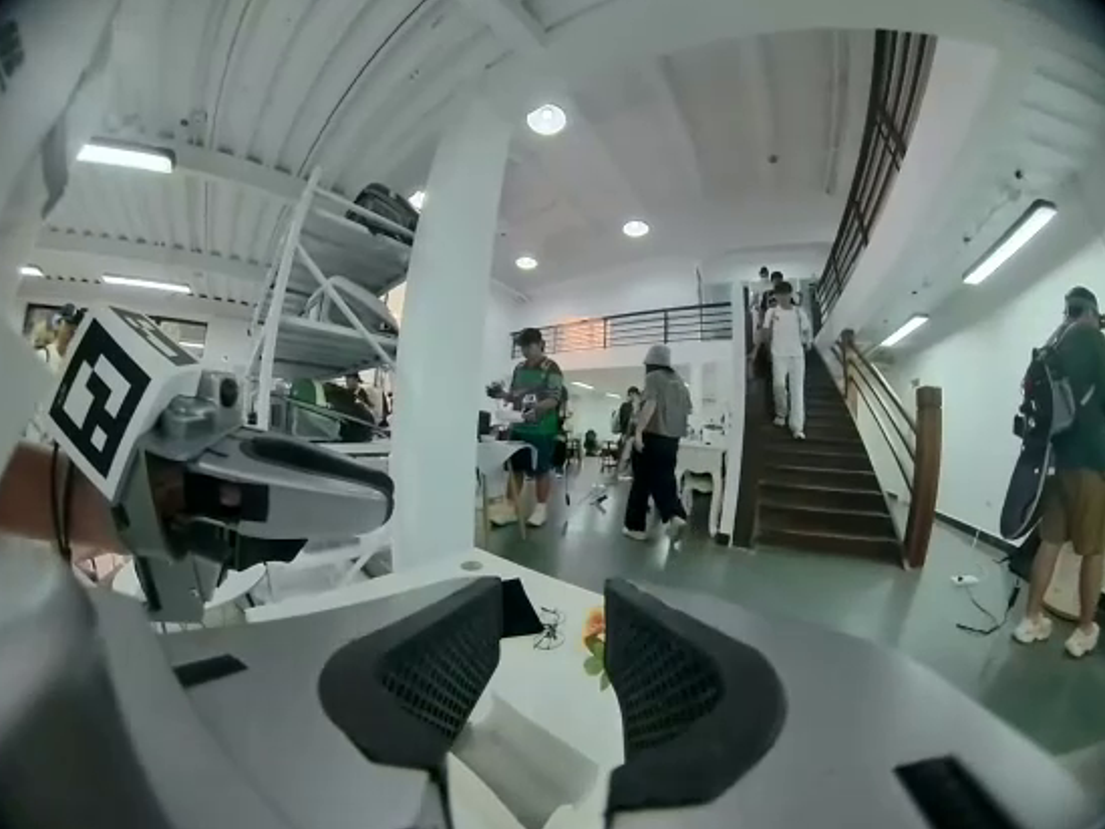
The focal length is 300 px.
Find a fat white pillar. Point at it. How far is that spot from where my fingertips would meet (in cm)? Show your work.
Where the fingertips would meet: at (534, 576), depth ≈ 10.7 cm
Fat white pillar: at (445, 349), depth ≈ 103.2 cm
Ahead = object depth − fingertip depth = 103.2 − 10.7 = 92.5 cm
Right of the fingertips ≈ -37.5 cm
Down from the fingertips ≈ -35.1 cm
Straight-line distance = √(ahead² + right² + down²) = √(92.5² + (-37.5)² + (-35.1)²) = 105.8 cm
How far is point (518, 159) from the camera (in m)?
4.308
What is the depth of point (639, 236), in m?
5.908
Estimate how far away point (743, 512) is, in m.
2.044
